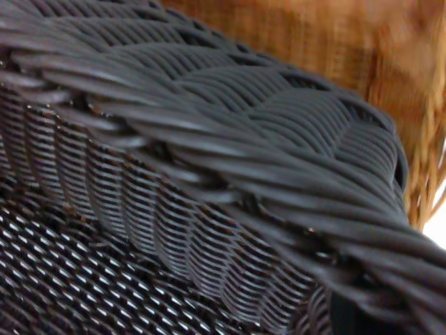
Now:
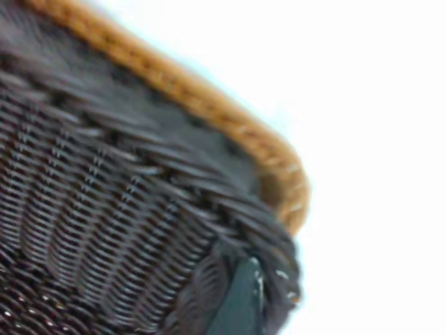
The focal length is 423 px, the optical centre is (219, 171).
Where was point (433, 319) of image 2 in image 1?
out of view
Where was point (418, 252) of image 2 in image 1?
out of view
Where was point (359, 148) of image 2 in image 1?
out of view
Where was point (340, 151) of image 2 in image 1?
out of view
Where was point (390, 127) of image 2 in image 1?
out of view
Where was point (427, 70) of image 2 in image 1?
out of view
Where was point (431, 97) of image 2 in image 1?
out of view
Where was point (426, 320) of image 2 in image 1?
out of view
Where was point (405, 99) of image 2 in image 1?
out of view
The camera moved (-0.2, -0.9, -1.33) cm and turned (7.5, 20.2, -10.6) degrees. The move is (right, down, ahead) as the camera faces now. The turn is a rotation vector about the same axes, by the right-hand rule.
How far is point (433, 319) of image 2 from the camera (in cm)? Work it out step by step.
Match in image 1: out of view, so can't triangulate
Depth ~ 32.7 cm
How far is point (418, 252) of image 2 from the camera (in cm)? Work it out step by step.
Match in image 1: out of view, so can't triangulate
Depth ~ 32.2 cm
